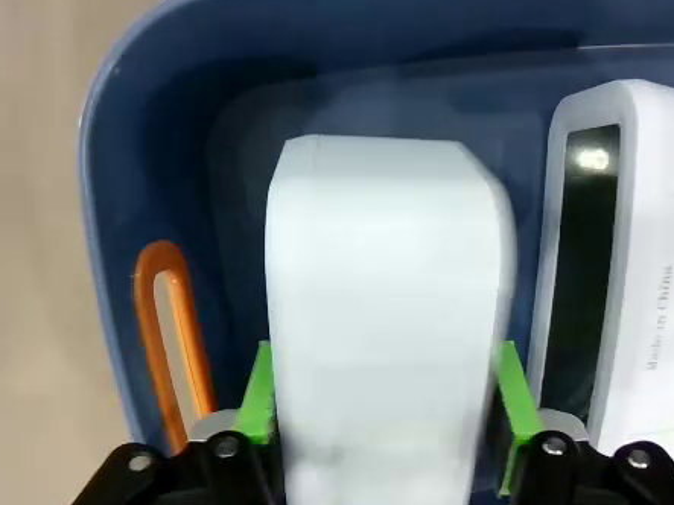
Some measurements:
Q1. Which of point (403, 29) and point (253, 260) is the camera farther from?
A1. point (253, 260)

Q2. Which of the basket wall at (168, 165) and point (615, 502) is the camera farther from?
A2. basket wall at (168, 165)

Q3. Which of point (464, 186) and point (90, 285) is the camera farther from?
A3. point (90, 285)

